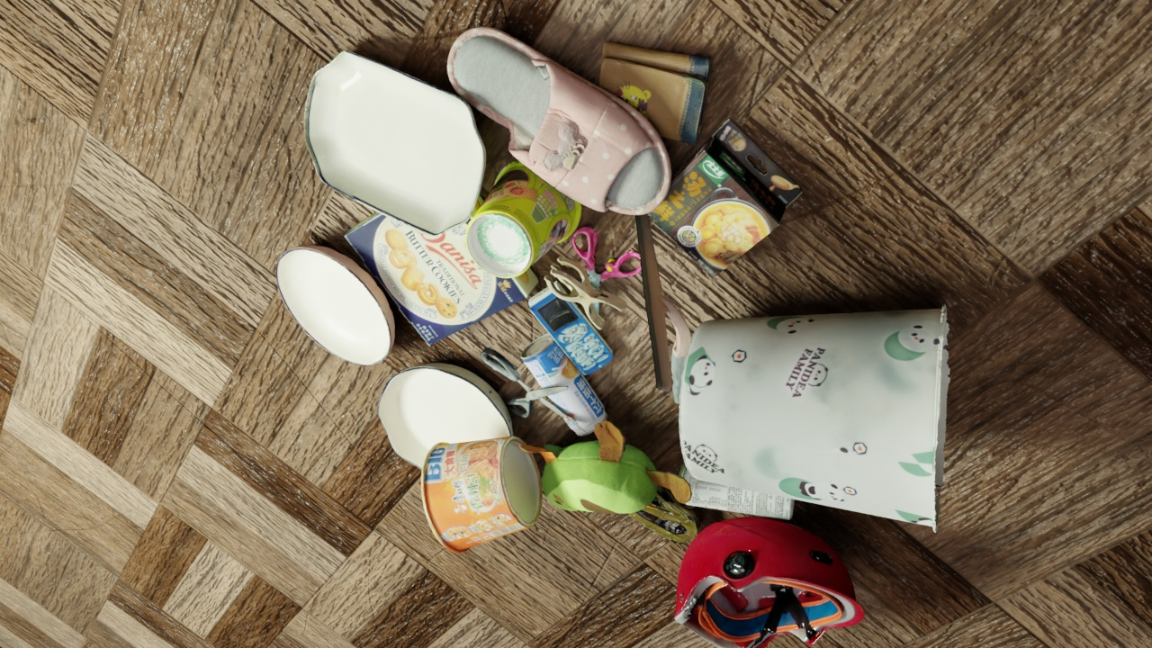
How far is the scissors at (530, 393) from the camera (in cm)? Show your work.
Edge pixels: (481, 352), (591, 431)
True size across the view ≈ 17.7 cm
Size in pixels = √((591 - 481)² + (431 - 352)²) = 135 px
Focal length ≈ 830 px
Depth = focal length × true size / size in pixels = 830 × 17.7 / 135 = 108.8 cm
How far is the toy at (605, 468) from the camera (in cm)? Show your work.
Edge pixels: (521, 446), (690, 497)
True size across the view ≈ 22.6 cm
Size in pixels = √((690 - 521)² + (497 - 446)²) = 177 px
Depth = focal length × true size / size in pixels = 830 × 22.6 / 177 = 106.0 cm
